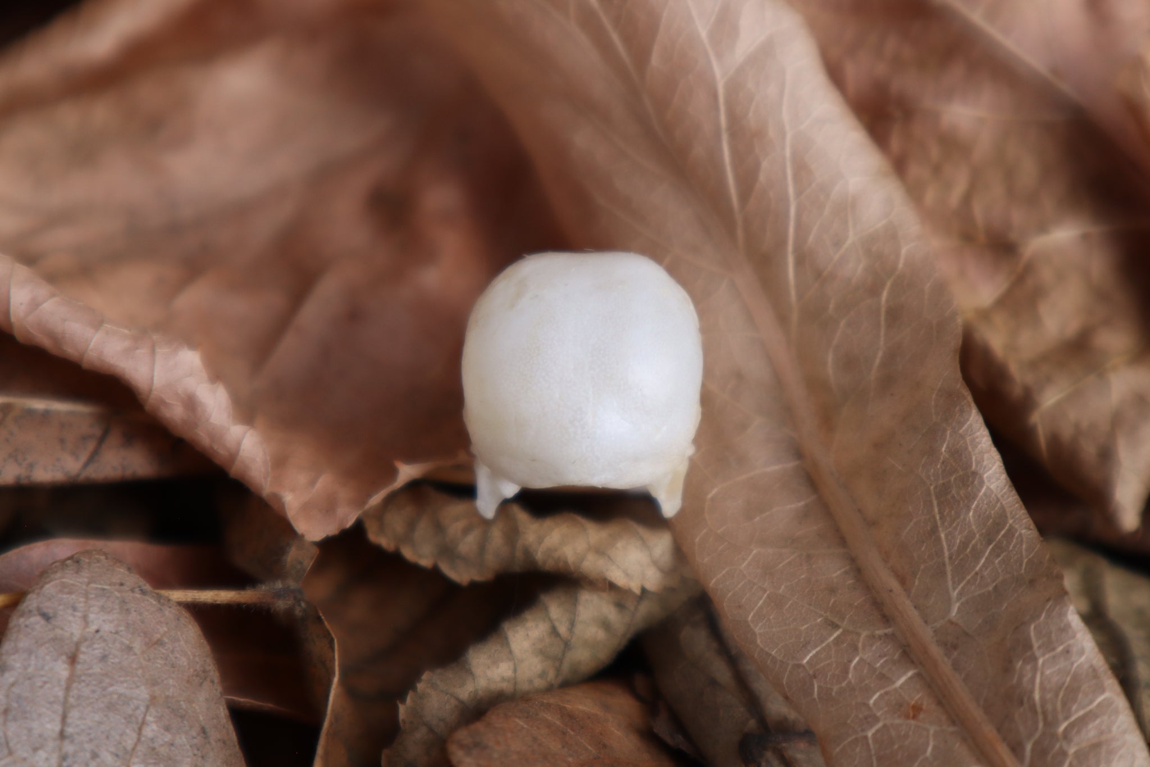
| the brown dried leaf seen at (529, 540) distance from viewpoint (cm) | 9.3 |
